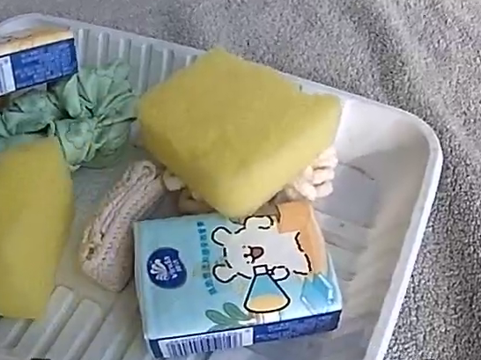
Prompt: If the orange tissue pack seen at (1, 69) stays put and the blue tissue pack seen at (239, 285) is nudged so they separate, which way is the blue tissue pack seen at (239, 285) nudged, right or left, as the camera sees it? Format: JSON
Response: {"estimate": "right"}

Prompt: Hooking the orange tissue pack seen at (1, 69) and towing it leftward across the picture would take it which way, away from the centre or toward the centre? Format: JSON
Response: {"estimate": "away from the centre"}

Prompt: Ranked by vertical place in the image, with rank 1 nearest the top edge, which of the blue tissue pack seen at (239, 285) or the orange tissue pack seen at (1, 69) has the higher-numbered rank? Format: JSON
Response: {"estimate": "the blue tissue pack"}

